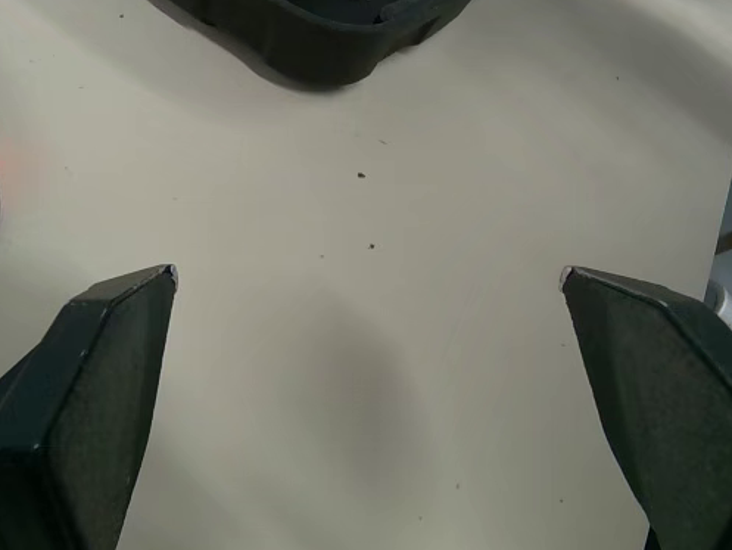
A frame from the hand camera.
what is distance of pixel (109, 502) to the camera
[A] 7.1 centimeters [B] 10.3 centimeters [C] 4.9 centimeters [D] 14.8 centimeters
[A] 7.1 centimeters
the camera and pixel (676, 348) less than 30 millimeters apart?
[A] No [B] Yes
[A] No
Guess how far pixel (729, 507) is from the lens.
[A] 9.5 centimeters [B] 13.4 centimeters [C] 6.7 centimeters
[C] 6.7 centimeters
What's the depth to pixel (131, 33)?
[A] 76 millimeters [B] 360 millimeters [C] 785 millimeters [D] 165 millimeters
[D] 165 millimeters
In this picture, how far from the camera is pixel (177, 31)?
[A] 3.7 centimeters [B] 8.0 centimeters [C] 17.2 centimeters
[C] 17.2 centimeters
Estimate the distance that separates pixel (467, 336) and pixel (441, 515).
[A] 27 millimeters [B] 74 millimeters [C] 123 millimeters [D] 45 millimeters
[D] 45 millimeters
